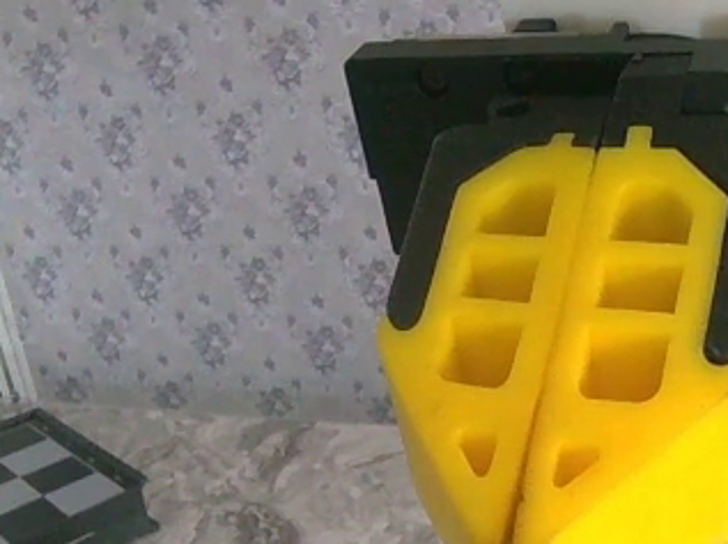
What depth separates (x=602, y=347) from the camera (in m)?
0.11

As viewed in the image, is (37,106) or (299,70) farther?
(37,106)

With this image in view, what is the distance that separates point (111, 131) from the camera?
33.71 inches

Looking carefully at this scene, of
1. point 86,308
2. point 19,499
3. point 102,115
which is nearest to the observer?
point 19,499

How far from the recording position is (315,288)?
0.84 meters

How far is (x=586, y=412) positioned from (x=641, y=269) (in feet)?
0.07

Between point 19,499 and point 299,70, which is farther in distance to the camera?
point 299,70

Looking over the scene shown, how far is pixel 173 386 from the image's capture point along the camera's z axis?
927 millimetres

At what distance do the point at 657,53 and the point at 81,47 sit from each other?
769 mm

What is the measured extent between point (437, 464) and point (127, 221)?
0.81 metres

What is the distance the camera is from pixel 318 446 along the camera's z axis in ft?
2.42

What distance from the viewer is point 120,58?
829 mm

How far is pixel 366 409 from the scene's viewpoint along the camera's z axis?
2.823 feet

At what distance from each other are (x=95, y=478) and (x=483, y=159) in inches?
22.48

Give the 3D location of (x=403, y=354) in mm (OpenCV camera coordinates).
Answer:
(5, 11, 120)

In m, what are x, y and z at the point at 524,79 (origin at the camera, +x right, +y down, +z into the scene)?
(0.027, -0.031, 0.151)

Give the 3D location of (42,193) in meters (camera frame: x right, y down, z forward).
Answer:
(-0.302, -0.071, 0.903)

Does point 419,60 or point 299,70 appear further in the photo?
point 299,70

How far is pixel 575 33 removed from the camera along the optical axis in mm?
162

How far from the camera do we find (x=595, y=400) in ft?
0.35

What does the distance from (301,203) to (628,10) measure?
66.6 centimetres

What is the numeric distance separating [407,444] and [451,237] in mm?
30

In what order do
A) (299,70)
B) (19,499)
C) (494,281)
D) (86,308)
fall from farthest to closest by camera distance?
(86,308), (299,70), (19,499), (494,281)
